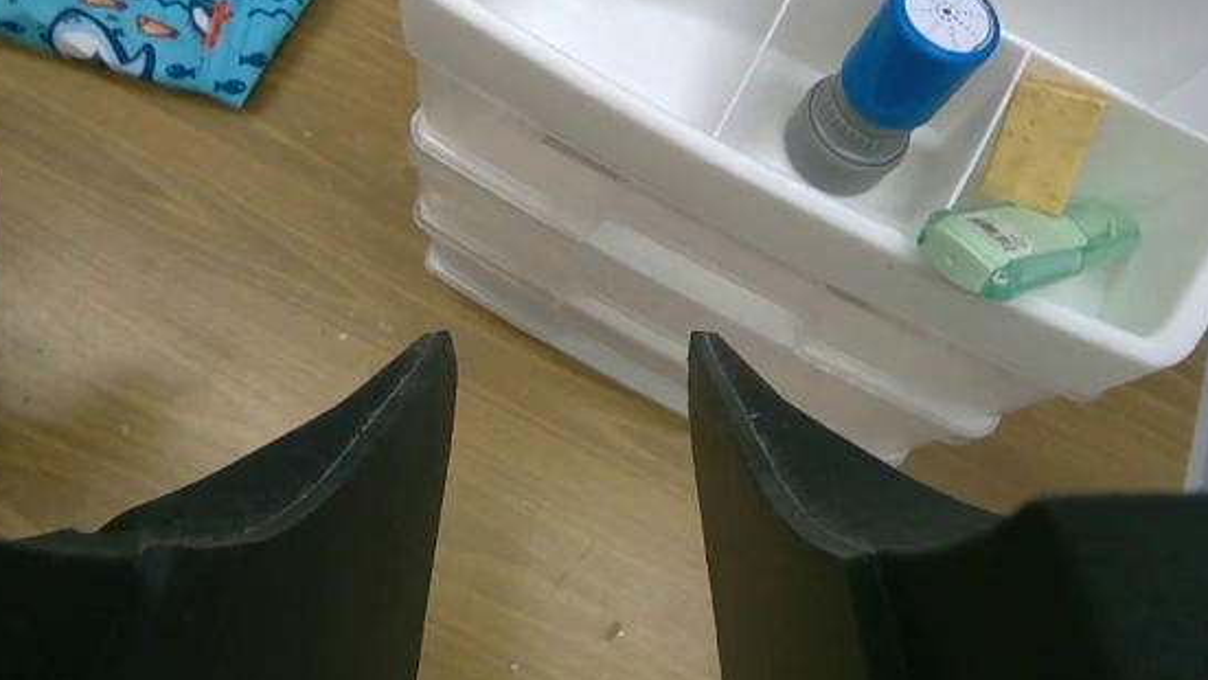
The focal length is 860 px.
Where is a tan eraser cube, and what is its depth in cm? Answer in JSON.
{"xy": [1053, 119], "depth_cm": 22.1}
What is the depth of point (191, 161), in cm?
44.2
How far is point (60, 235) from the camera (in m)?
0.42
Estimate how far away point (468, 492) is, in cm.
39.9
